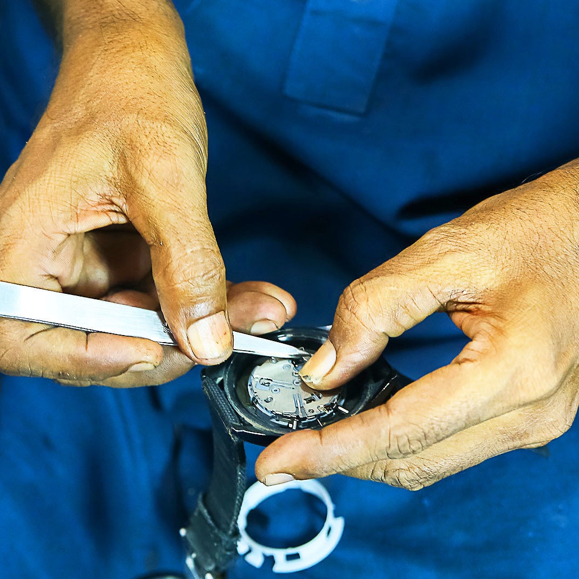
Seen from the camera, which is farther off, the metal flat tool at 38,304 or the white plastic ring at 290,552? the white plastic ring
Any idea how wide the white plastic ring at 290,552 is? Report lengths in m. 0.031 m
